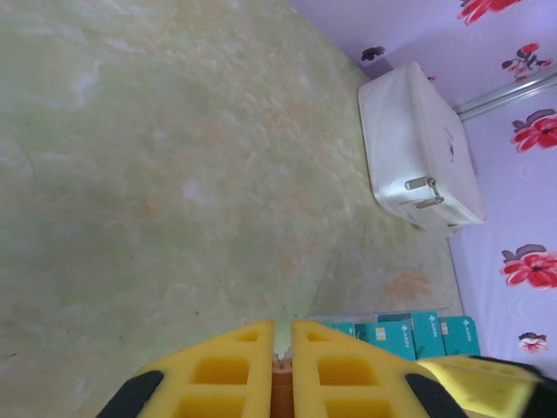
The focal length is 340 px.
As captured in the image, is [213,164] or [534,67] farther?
[534,67]

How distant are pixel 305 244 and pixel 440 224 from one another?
29.3cm

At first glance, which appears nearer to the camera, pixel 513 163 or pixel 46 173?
pixel 46 173

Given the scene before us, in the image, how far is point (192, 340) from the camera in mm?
230

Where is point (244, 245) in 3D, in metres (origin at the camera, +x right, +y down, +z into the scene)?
(-0.029, 0.030, 0.287)

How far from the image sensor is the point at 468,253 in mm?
739

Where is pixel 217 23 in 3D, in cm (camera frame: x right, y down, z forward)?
(-6.1, -18.4, 33.6)

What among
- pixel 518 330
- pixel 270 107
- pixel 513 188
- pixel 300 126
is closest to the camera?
pixel 270 107

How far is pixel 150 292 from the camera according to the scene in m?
0.217

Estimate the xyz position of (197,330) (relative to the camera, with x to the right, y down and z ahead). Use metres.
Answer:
(-0.056, 0.084, 0.234)

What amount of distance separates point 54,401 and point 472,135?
2.837 ft

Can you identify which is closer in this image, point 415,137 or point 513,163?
point 415,137

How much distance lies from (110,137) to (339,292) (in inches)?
10.67

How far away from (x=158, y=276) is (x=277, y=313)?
11.5cm

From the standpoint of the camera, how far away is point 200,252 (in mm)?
253

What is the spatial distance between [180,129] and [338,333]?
0.751 ft

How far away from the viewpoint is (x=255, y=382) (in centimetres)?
6.0

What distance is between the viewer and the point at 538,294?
64.6 centimetres

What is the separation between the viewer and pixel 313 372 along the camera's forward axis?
0.206 ft

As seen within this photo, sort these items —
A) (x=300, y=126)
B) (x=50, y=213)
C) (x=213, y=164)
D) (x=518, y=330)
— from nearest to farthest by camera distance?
(x=50, y=213)
(x=213, y=164)
(x=300, y=126)
(x=518, y=330)

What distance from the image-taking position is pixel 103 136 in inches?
8.66

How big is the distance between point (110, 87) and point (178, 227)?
0.350 ft

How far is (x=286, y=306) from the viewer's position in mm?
307
